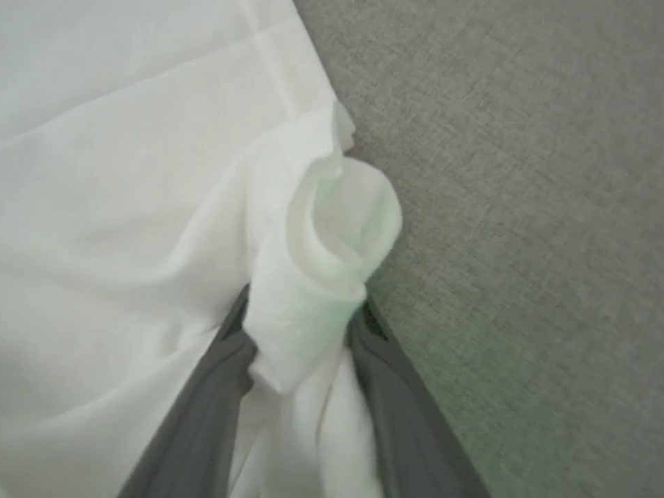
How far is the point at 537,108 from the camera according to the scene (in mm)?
129

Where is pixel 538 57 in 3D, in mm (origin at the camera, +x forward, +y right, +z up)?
(134, 79, 73)

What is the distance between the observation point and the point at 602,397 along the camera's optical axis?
11.1 cm

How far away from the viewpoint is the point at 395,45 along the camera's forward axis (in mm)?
126

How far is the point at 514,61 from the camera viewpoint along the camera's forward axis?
132 mm

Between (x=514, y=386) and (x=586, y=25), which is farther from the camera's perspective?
(x=586, y=25)

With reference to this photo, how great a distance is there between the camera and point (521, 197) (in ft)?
0.393

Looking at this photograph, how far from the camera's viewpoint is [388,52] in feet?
0.409

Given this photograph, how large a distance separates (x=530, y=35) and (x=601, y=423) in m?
0.141

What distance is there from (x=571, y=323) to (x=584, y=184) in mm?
49

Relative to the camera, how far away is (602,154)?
128 mm

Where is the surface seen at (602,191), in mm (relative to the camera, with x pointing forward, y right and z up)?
(125, 95, 20)

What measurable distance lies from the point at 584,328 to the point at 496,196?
0.050 m

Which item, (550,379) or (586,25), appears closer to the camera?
(550,379)

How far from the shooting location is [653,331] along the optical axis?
119 millimetres

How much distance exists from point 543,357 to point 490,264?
0.032m

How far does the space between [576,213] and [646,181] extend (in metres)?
0.034

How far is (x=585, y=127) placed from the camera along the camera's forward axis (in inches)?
5.10

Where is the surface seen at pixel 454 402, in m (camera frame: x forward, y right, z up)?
(0.104, 0.036, -0.046)

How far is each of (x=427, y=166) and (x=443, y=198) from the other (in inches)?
0.48
